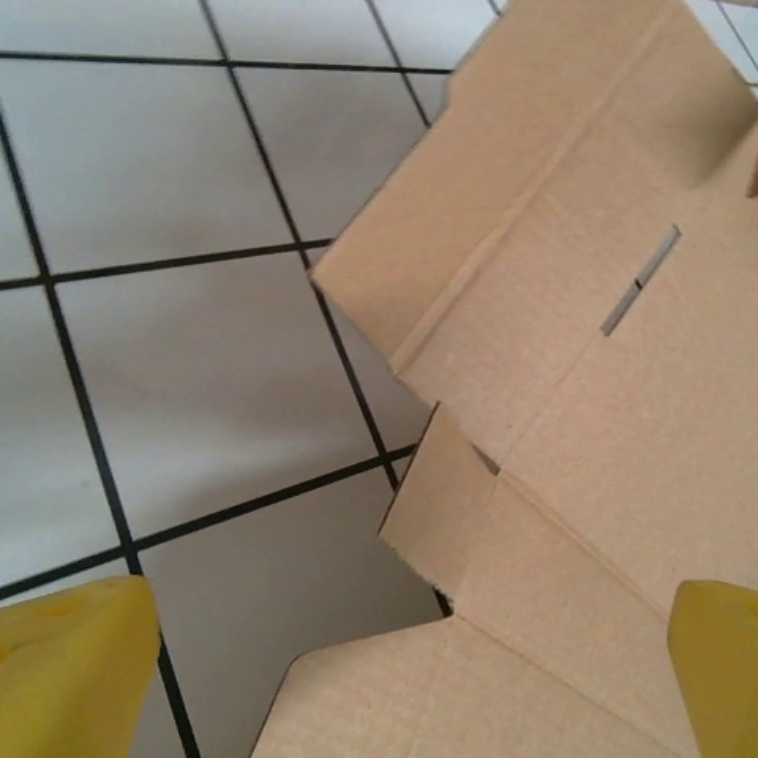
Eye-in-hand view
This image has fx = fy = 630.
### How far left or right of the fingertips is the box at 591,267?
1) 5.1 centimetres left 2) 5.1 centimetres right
2)

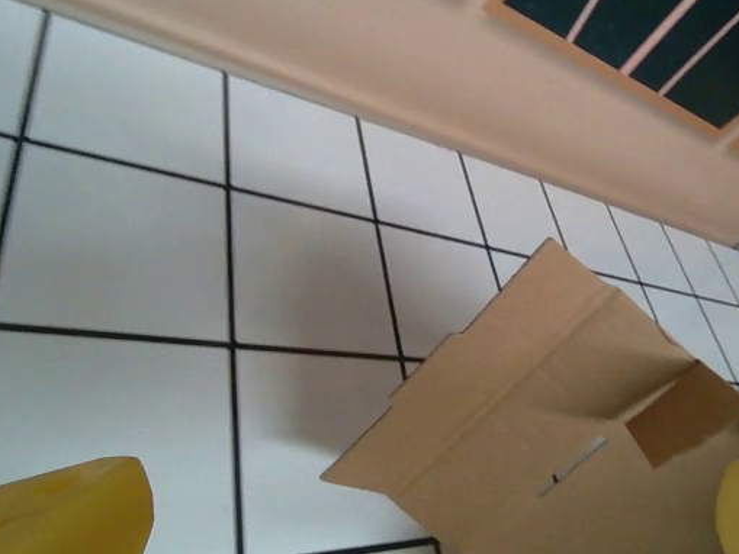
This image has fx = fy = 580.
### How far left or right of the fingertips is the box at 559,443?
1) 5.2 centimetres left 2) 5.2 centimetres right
2)

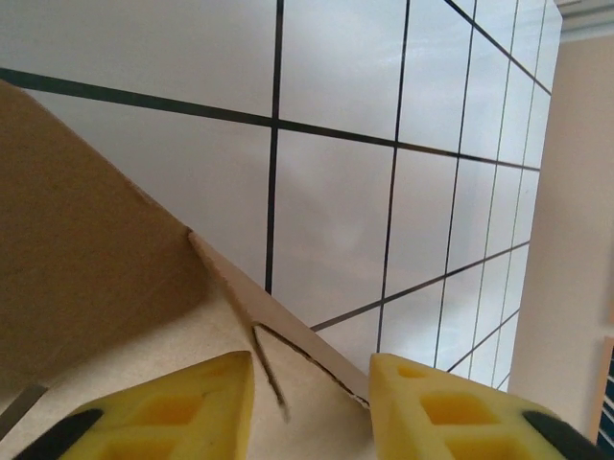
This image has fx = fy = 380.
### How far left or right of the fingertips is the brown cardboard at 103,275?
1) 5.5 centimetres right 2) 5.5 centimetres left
2)

